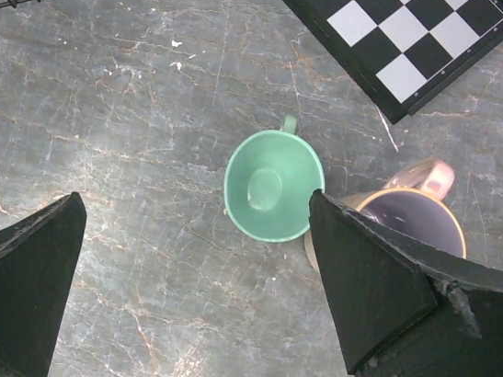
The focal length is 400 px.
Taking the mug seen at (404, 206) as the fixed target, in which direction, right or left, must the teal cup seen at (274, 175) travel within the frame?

Right

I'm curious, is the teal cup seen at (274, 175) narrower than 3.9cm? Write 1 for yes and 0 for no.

0

